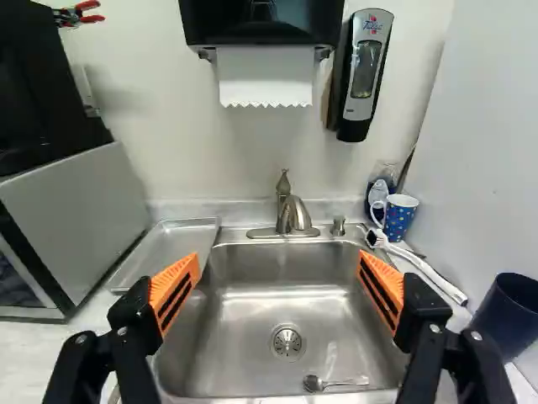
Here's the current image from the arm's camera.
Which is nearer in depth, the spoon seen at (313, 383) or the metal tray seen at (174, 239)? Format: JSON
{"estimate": "spoon"}
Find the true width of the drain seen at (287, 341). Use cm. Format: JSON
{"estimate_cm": 10.0}
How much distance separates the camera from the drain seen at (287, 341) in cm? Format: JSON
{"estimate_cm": 60.1}
